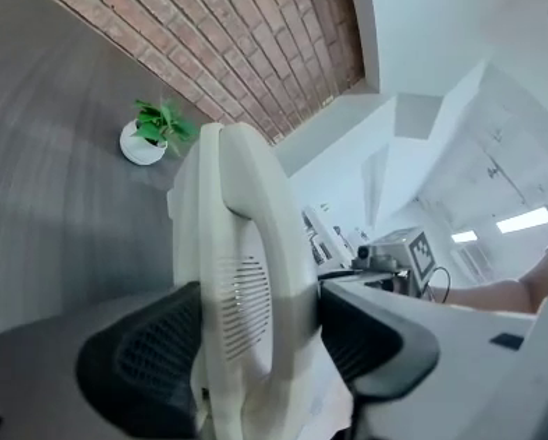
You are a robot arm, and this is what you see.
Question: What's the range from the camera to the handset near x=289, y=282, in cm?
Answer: 8.8 cm

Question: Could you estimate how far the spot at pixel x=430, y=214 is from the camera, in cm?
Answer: 507.7 cm

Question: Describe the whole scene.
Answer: A gripper with black jaws is around a white object that looks like a telephone handset, above a grey surface. A green plant in a white pot sits nearby, with a brick wall beyond it. To the right are white walls, ceiling lights, part of a person's arm and a device with a black-and-white square marker.

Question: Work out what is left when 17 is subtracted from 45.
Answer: Subtracting 17 from 45 leaves 28.

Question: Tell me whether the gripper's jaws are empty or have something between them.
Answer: The jaws have a white object between them.

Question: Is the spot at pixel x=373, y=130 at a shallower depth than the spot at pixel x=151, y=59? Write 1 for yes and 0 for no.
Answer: 0

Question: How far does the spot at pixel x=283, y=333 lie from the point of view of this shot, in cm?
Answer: 8.7 cm

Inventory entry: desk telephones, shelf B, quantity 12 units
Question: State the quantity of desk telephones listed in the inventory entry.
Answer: The entry lists 12 units.

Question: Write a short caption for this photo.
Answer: Gripper at a white handset near a potted plant

